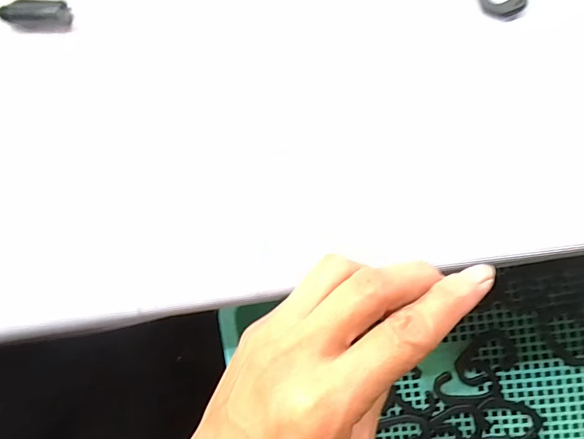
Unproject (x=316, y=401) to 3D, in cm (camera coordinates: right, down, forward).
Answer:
(0.8, 5.7, 12.3)

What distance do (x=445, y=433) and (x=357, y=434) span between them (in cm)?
24.9

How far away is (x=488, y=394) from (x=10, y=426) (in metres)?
0.453

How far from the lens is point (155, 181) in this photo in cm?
97.6

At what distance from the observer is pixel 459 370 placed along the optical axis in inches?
13.12

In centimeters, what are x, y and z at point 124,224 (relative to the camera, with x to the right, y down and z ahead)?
(-39.3, 1.2, 94.1)

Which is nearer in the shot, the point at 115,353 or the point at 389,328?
the point at 389,328

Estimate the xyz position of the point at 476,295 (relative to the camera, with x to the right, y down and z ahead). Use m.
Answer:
(0.067, 0.028, 0.142)

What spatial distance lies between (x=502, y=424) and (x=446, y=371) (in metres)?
0.064

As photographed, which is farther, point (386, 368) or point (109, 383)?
point (109, 383)

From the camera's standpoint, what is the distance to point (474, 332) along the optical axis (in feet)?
1.081

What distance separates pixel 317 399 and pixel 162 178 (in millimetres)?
940

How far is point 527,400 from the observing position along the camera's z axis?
12.83 inches

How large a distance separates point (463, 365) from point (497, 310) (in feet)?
0.181

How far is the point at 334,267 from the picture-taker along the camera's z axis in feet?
0.517

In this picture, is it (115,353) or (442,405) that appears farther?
(115,353)

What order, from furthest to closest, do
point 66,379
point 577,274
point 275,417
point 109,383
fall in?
point 109,383, point 66,379, point 577,274, point 275,417

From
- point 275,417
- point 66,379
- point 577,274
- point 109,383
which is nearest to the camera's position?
point 275,417

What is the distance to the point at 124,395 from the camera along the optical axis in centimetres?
57.4

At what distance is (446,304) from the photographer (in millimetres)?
139

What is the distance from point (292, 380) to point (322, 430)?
17mm

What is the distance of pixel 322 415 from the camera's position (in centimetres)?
12.3

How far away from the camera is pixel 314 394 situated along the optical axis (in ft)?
0.409
